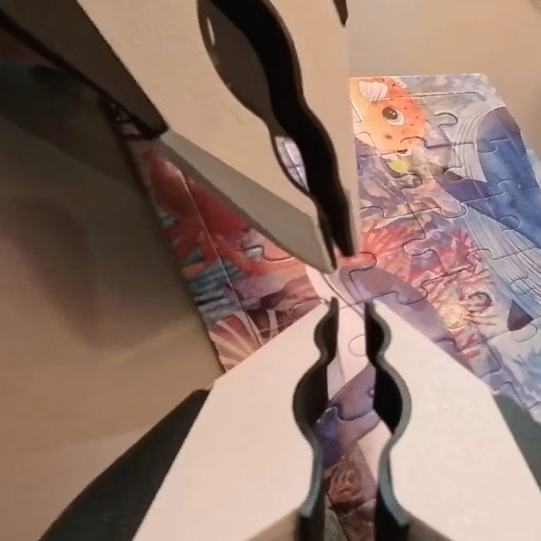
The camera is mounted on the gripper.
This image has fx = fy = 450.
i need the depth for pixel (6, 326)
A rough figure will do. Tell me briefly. Approximately 0.15 meters.
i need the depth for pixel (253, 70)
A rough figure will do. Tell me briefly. Approximately 0.15 meters.
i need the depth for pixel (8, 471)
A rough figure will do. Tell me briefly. Approximately 0.13 meters.
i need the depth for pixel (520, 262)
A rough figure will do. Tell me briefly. Approximately 0.21 meters.
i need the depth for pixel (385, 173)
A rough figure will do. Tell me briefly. Approximately 0.22 meters.
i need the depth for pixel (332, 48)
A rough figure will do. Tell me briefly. Approximately 0.14 meters.
